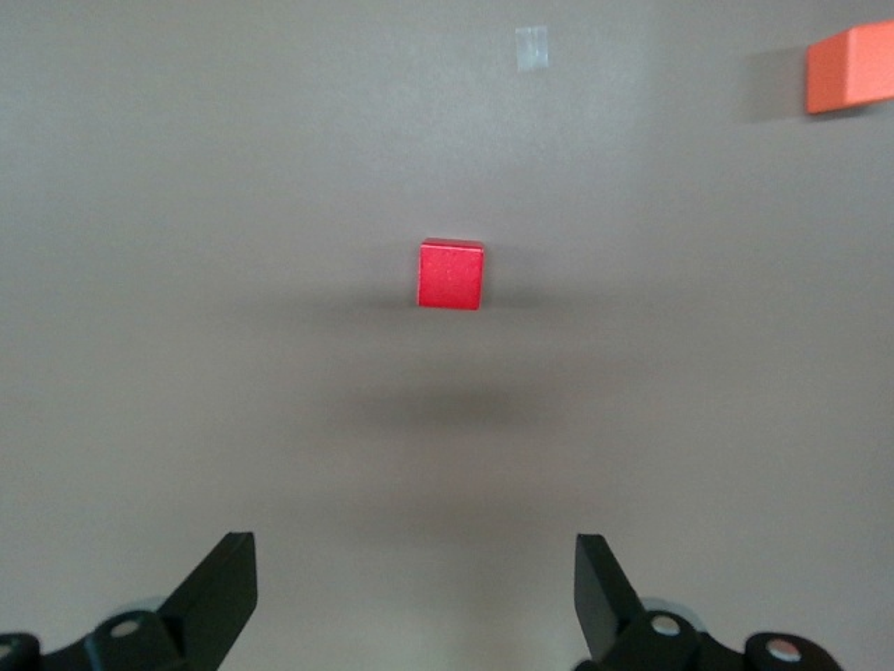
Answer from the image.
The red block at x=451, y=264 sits 27.7 centimeters from the gripper's fingertips.
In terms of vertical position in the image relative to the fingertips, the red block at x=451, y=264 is further up.
